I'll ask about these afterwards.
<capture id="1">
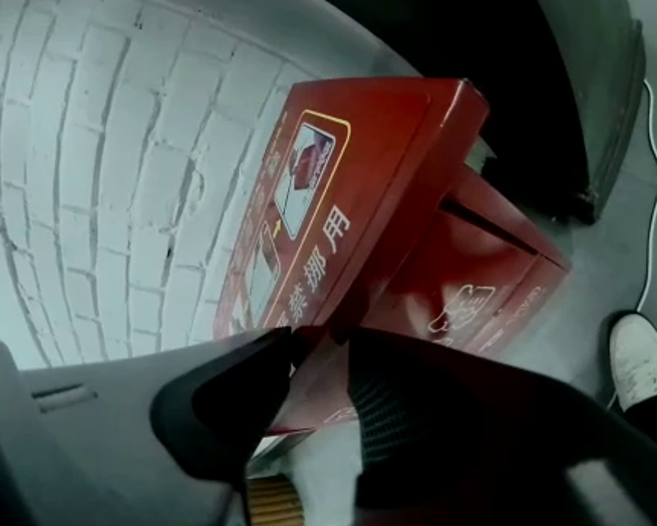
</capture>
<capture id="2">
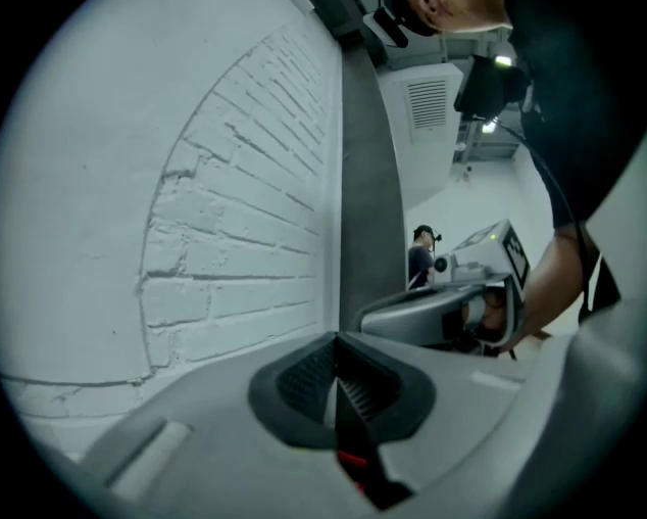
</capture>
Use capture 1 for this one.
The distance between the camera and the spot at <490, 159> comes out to 38 cm.
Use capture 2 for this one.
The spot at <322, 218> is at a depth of 45 cm.
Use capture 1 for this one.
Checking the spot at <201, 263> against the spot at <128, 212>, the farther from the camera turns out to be the spot at <201, 263>.
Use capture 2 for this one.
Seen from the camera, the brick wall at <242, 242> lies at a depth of 24 cm.
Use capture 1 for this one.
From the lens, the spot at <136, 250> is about 29 cm away.
